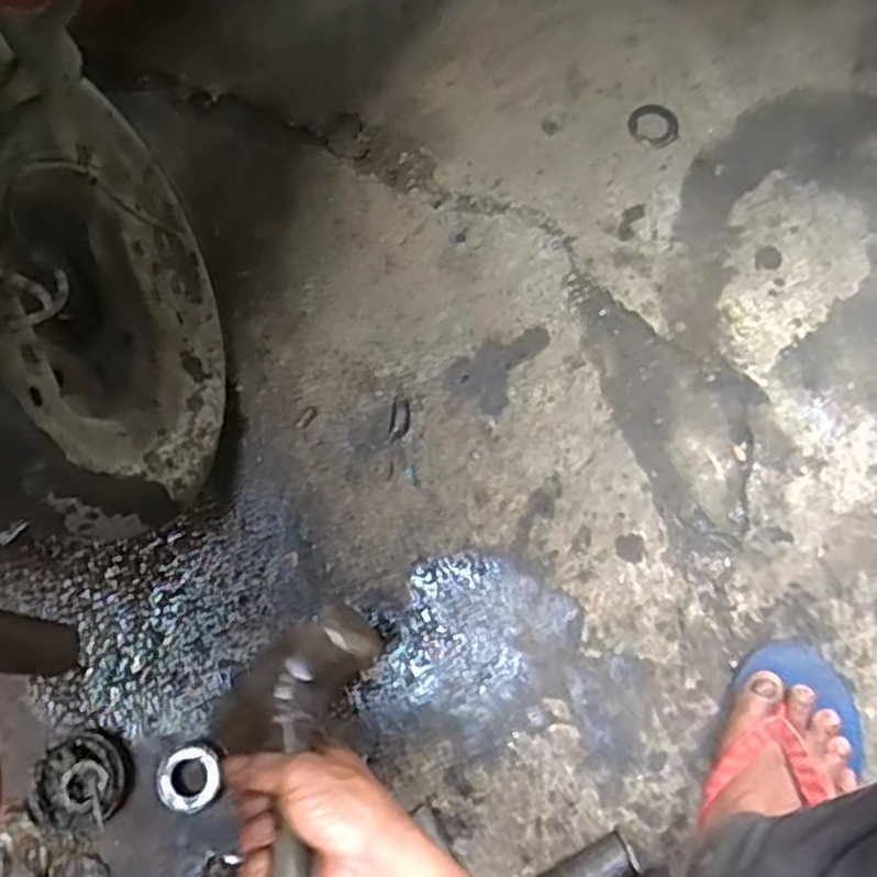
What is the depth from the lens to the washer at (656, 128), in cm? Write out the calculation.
Opposite edges: (627, 126), (679, 126)
Physical size across the view ≈ 5.1 cm
Size in pixels = 679 - 627 = 52 px
Focal length ≈ 770 px
Depth = focal length × physical size / size in pixels = 770 × 5.1 / 52 = 75.5 cm
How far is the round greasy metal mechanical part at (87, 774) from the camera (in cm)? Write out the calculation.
Opposite edges: (34, 781), (133, 781)
Physical size across the view ≈ 7.9 cm
Size in pixels = 133 - 34 = 99 px
Depth = focal length × physical size / size in pixels = 770 × 7.9 / 99 = 61.4 cm
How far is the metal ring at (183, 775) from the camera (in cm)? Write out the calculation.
Opposite edges: (190, 744), (190, 814)
Physical size across the view ≈ 5.6 cm
Size in pixels = 814 - 744 = 70 px
Depth = focal length × physical size / size in pixels = 770 × 5.6 / 70 = 61.6 cm
